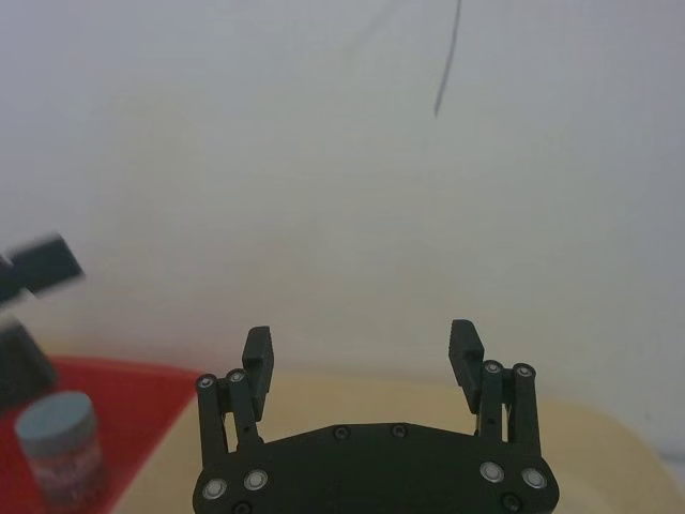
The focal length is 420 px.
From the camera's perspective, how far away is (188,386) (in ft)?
1.252

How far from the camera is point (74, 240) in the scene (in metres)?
0.407

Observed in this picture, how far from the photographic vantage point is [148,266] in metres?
0.403

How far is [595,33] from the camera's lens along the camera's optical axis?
24.3 centimetres

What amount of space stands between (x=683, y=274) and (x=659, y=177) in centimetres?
7.9

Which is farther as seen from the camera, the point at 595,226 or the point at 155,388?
the point at 155,388

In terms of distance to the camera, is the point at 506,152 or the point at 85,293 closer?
the point at 506,152

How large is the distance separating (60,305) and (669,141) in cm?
55.1

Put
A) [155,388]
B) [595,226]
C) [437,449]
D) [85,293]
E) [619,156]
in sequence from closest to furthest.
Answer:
[437,449] < [619,156] < [595,226] < [155,388] < [85,293]

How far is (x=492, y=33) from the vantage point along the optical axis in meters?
0.254

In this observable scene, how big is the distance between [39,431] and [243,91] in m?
0.286

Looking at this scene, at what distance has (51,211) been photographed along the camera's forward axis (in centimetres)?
39.7

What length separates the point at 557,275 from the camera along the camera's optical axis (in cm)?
31.9

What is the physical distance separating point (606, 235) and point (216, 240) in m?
0.308

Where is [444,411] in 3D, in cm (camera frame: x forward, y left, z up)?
(36.4, -9.1, -13.4)

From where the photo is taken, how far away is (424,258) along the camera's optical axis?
337 mm

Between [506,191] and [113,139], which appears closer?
[506,191]

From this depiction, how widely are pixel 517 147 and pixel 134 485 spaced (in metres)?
0.334

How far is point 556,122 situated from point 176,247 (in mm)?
322

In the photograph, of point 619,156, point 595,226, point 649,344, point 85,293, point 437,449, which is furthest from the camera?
point 85,293

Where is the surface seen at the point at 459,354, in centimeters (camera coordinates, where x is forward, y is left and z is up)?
(16.1, -4.6, -3.7)

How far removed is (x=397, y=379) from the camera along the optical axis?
1.323 feet

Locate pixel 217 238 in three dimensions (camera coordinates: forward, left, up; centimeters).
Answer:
(37.3, 10.8, 1.7)
